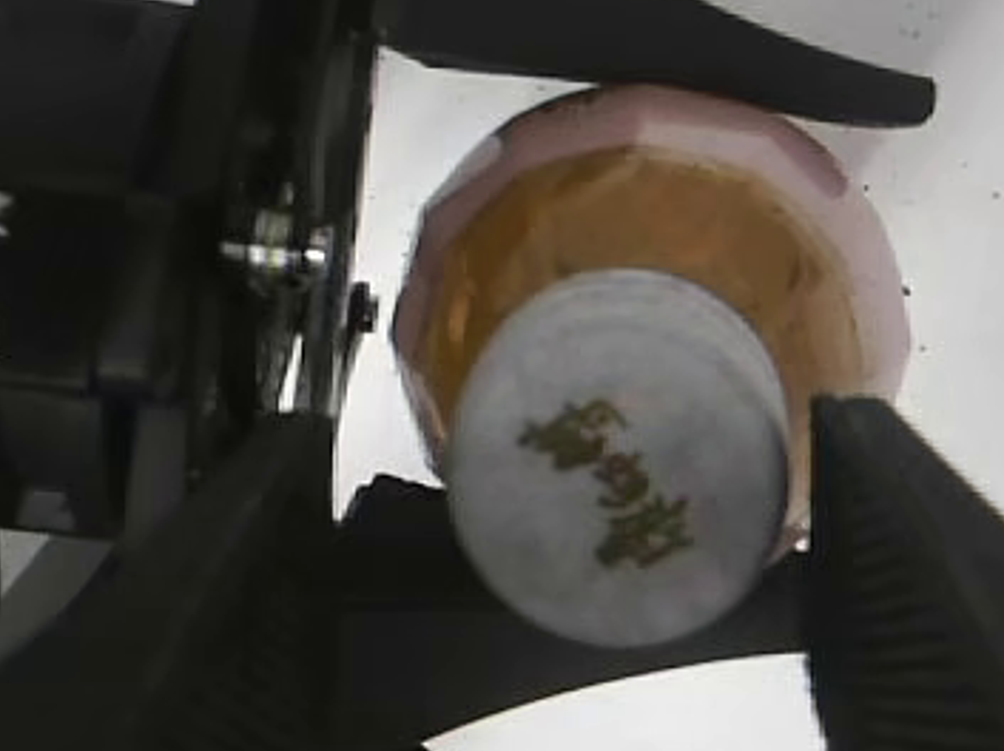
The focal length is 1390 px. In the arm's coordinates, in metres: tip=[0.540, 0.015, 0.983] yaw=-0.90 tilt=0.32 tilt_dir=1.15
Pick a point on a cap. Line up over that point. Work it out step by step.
Cap: pixel (624, 476)
Spot straight below the gripper: (573, 514)
Error right in the picture ≈ 0.006 m
Error up in the picture ≈ 0.007 m
Picture right, in the arm's axes = (cos(yaw), sin(yaw)) = (cos(-0.90), sin(-0.90)) = (0.622, -0.783)
Picture up, in the arm's axes = (-sin(yaw), cos(yaw)) = (0.783, 0.622)
Move = error right × picture right + error up × picture up = 0.006 × (0.622, -0.783) + 0.007 × (0.783, 0.622) = (0.009, 0.000) m
Target = tip + move = (0.540, 0.015) + (0.009, 0.000) = (0.549, 0.015) m
Distance to move = √(0.009² + 0.000²) = 0.009 m
Lined up to begin with (within 0.02 m)? 0.009 < 0.02, so yes
